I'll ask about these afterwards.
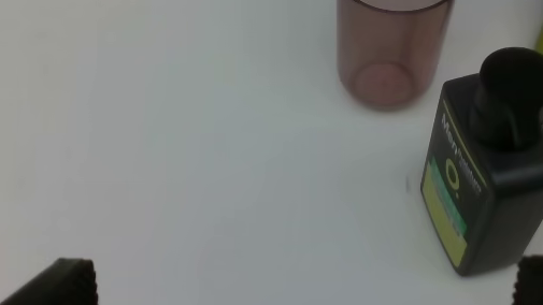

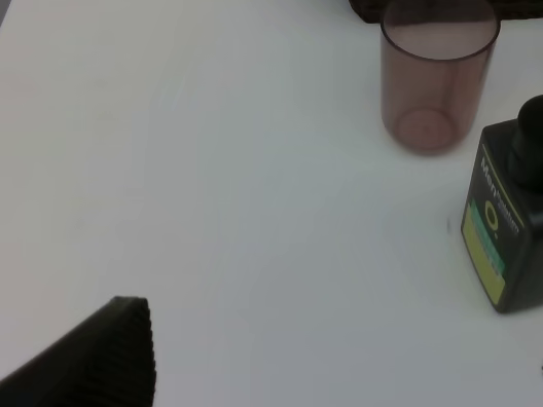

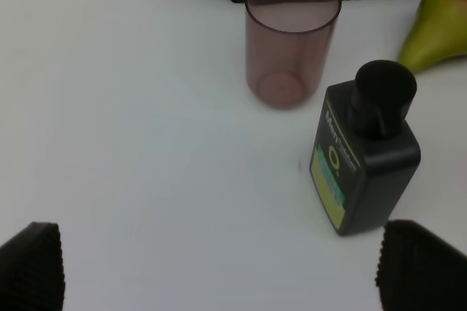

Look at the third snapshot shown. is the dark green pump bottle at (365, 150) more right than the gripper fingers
yep

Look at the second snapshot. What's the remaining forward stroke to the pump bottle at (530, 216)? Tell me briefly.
Roughly 136 mm.

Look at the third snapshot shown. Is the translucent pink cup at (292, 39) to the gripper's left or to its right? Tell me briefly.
Right!

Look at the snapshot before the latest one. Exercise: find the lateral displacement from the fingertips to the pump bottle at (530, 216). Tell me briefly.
81 mm right, more or less.

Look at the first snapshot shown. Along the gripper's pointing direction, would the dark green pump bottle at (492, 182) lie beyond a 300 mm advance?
nope

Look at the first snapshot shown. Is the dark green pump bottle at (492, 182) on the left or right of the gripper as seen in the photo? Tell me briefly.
Right, judging by the image.

